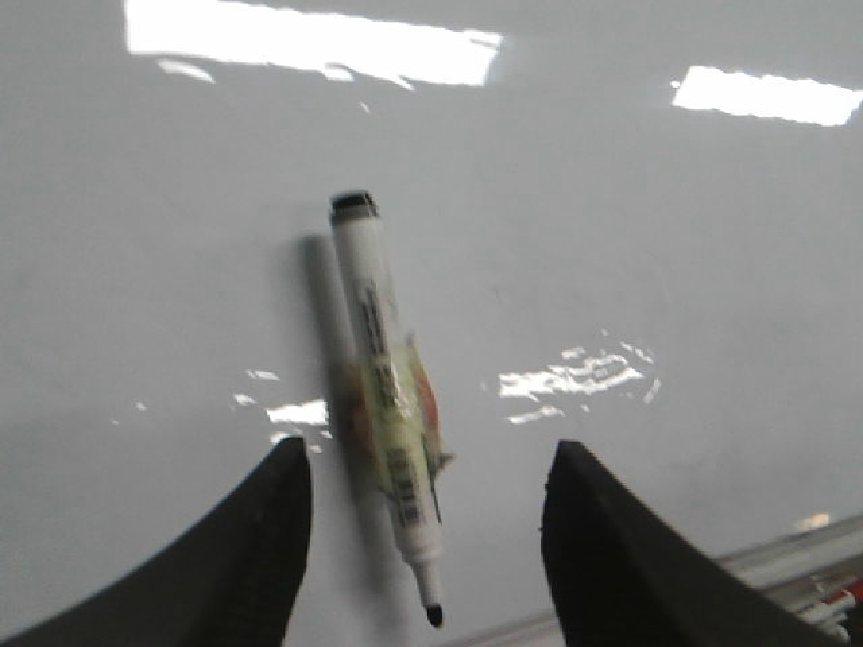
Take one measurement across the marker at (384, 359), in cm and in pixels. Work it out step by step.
Actual span ≈ 13.1 cm
Opposite edges: (344, 194), (441, 592)
Span in pixels = sqrt((441 - 344)^2 + (592 - 194)^2) = 410 px
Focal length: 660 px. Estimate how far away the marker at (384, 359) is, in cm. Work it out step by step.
Distance = focal length * actual span / span in pixels = 660 * 13.1 / 410 = 21.1 cm
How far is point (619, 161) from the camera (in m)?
0.295
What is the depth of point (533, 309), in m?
0.265
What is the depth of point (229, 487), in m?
0.205
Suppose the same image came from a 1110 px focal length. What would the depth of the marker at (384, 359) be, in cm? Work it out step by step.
Distance = focal length * actual span / span in pixels = 1110 * 13.1 / 410 = 35.5 cm
